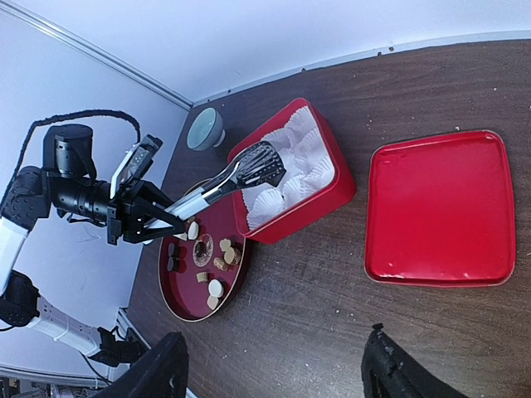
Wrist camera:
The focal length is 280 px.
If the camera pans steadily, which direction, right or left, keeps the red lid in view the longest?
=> right
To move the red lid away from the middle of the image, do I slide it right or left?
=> right
